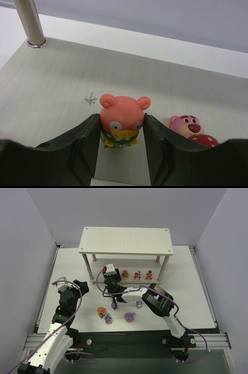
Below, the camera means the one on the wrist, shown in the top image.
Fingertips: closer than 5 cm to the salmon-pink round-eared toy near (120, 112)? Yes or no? yes
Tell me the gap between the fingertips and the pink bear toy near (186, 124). about 7.1 cm
